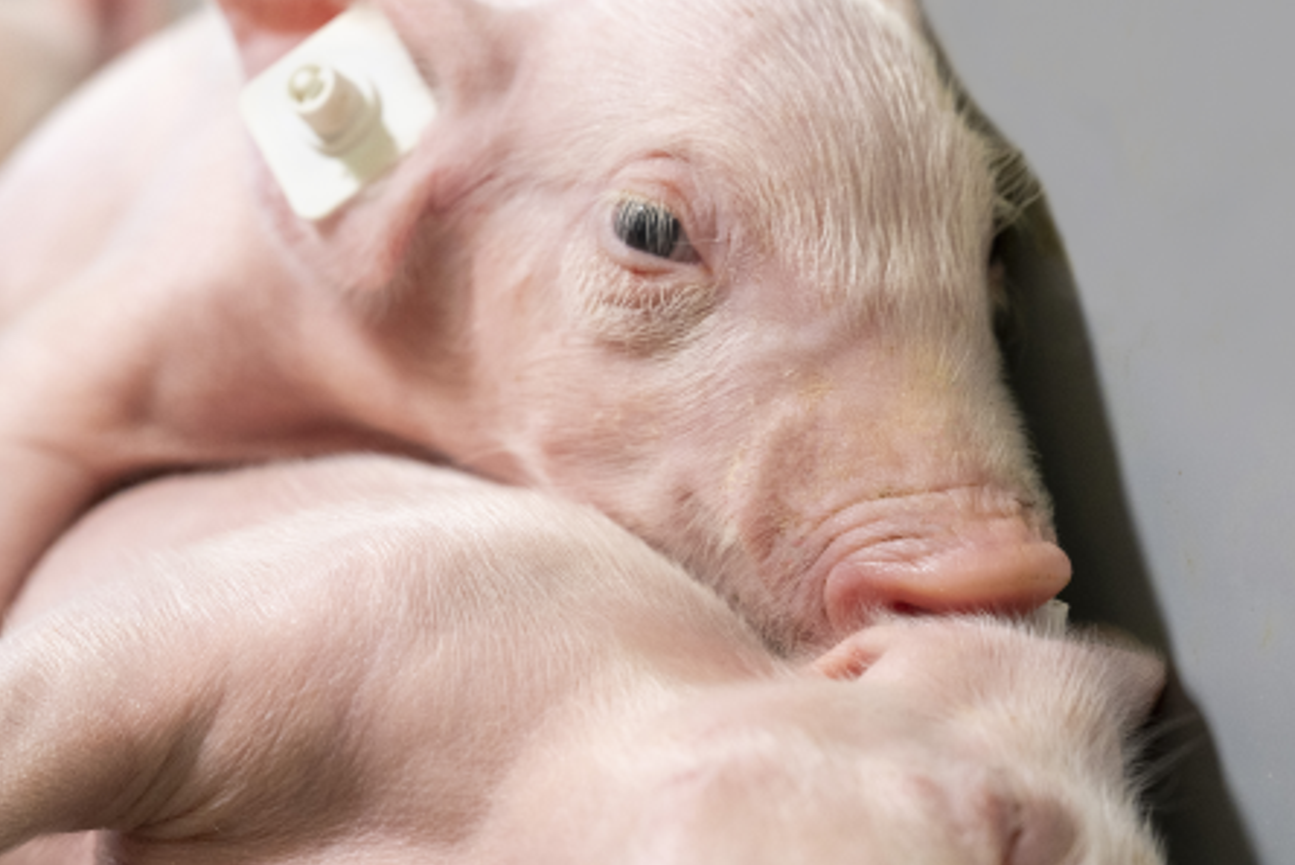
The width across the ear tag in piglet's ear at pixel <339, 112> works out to 0.028 metres.
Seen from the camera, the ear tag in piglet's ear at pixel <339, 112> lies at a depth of 0.476 metres.
